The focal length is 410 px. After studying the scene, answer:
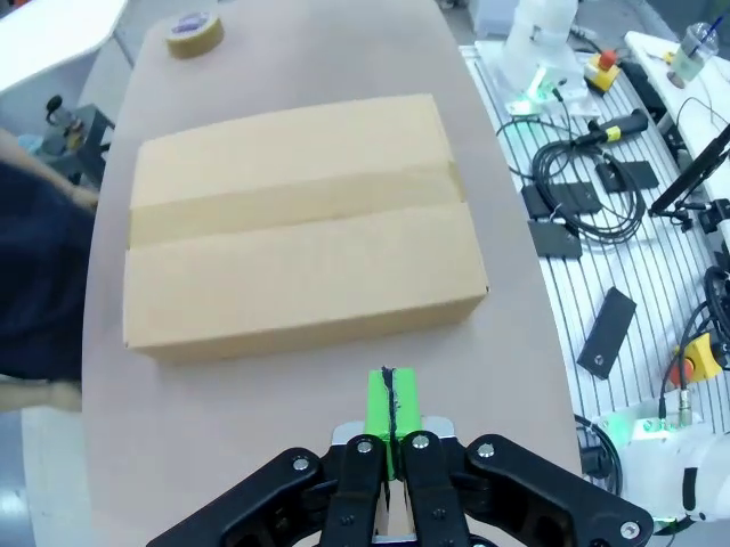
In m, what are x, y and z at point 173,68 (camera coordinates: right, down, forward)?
(-0.337, -0.374, 0.618)

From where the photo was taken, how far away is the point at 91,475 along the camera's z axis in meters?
0.39

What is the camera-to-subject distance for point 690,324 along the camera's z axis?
549 mm

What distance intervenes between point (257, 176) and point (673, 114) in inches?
35.50

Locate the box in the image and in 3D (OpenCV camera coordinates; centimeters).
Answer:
(297, 227), at (-6.2, -4.8, 38.7)

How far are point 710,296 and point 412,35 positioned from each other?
2.345 feet

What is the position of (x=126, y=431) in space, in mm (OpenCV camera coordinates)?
(-282, 183, 413)

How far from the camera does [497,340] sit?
451mm

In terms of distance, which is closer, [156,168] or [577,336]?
[156,168]

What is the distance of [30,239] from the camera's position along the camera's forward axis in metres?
0.43

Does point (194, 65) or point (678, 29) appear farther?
point (678, 29)

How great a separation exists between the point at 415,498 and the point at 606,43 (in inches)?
111.07

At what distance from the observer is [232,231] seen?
38.7cm

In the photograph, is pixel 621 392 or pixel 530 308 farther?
pixel 621 392

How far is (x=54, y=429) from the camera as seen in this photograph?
1.21 meters

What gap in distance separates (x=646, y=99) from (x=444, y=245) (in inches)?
50.98

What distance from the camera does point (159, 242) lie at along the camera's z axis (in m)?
0.39

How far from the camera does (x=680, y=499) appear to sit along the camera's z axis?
0.34 metres
